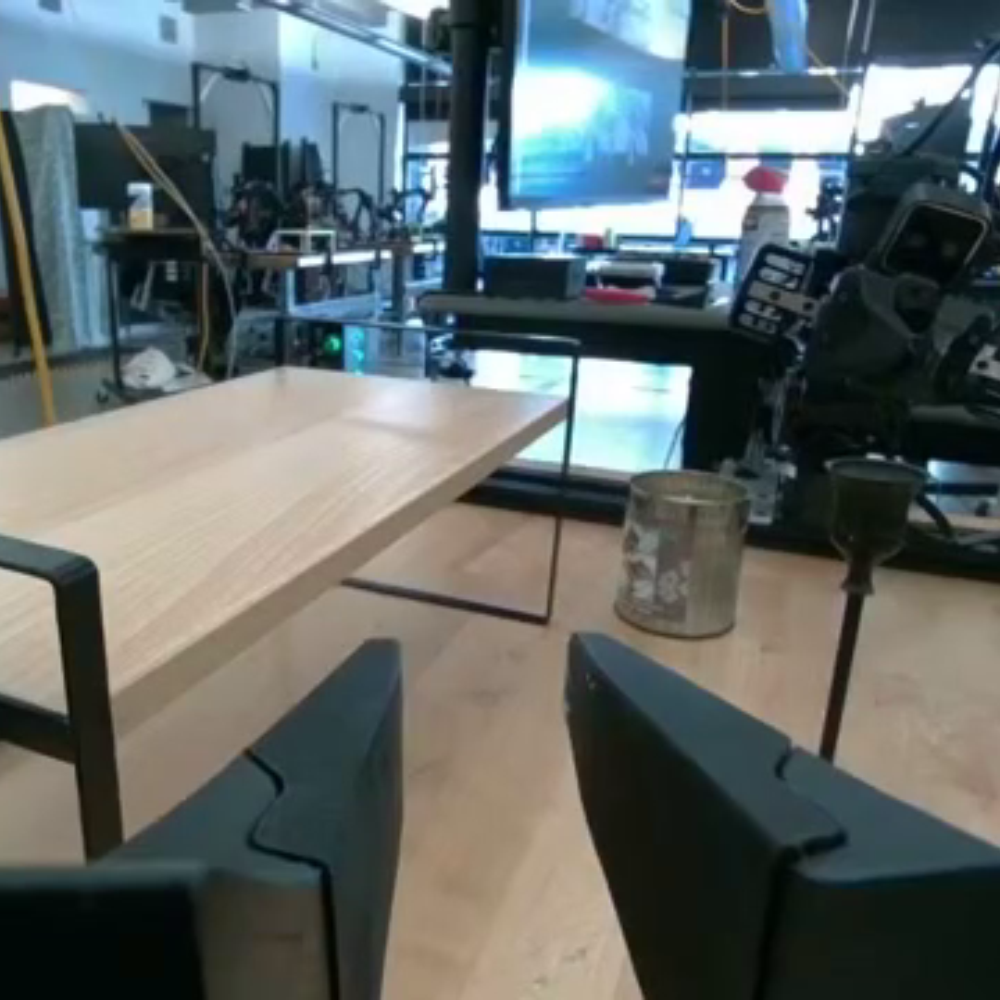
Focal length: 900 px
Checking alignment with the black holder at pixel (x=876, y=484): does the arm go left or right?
right
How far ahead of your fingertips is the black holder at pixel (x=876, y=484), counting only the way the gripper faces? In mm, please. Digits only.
188
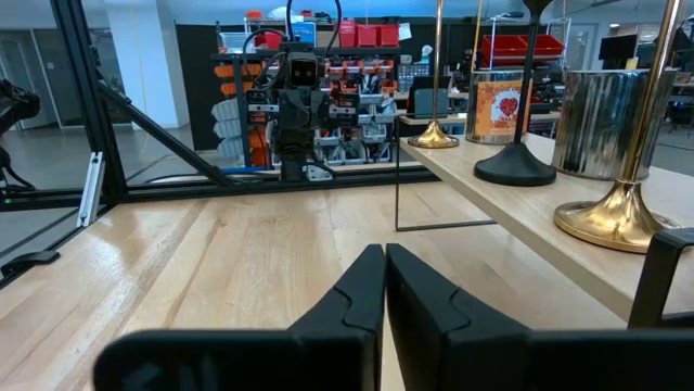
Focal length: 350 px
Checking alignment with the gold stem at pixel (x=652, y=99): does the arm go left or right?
right
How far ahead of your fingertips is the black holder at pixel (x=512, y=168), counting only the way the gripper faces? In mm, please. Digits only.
193
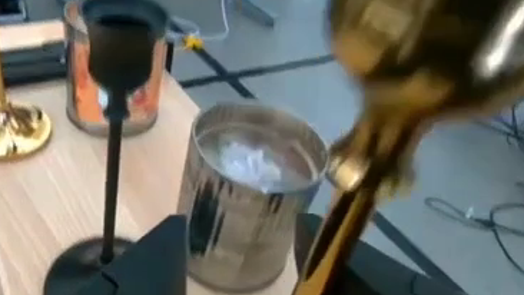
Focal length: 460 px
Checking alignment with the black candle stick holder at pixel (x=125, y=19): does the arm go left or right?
left
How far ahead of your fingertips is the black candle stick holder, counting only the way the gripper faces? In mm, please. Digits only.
66
